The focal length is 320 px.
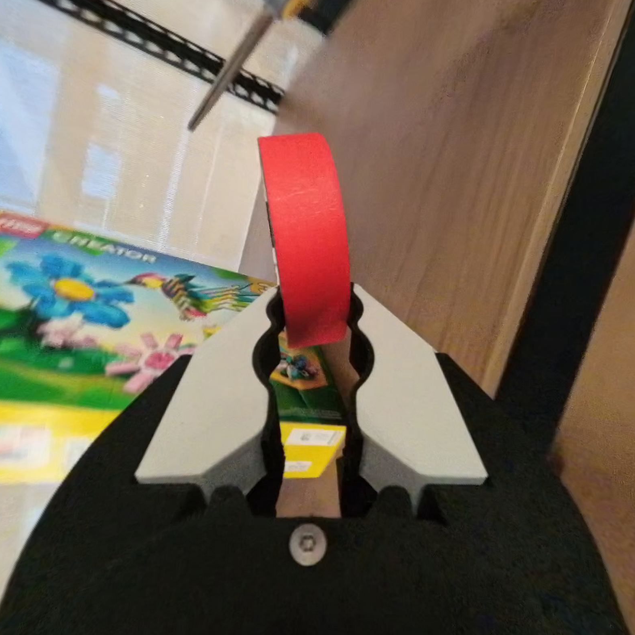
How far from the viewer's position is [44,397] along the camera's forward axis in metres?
0.153

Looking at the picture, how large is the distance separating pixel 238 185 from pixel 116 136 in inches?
8.40

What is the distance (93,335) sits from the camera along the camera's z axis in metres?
0.193

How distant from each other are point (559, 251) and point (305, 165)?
0.113 m

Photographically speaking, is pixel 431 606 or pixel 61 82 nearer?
pixel 431 606

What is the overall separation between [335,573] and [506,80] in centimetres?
21.2

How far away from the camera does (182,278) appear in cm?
28.3

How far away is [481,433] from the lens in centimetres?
7.1

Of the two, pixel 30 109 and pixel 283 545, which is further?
pixel 30 109

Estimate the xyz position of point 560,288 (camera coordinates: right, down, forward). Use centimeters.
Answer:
(10.7, -1.3, 14.3)

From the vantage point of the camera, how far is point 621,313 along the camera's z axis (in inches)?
20.29

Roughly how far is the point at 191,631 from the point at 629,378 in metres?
0.667

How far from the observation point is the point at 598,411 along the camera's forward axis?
1.702 feet

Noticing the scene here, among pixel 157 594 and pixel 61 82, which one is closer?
pixel 157 594

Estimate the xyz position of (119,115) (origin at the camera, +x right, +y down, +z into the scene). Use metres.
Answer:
(-0.337, -0.344, 0.552)

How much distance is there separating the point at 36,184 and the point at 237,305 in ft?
1.646

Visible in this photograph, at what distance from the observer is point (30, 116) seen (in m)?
0.509

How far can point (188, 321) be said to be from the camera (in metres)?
0.239

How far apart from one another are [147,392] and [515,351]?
0.142 metres

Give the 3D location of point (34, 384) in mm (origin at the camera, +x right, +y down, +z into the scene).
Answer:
(-136, 32, 156)

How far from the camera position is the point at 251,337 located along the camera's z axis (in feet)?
0.332
